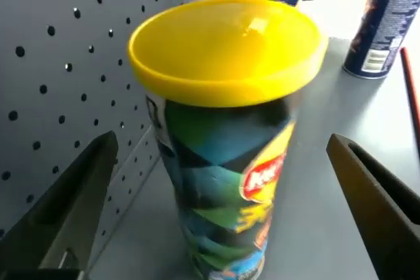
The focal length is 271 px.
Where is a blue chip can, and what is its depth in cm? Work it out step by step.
Position in the image: (378, 37)
Opposite edges: (360, 25), (402, 44)
Span in the image = sqrt((402 - 360)^2 + (44 - 25)^2) = 46 px
Actual span: about 6.1 cm
Distance from the camera = focal length * actual span / span in the image = 271 * 6.1 / 46 = 35.9 cm
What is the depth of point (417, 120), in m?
0.331
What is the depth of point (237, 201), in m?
0.125
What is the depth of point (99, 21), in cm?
18.6
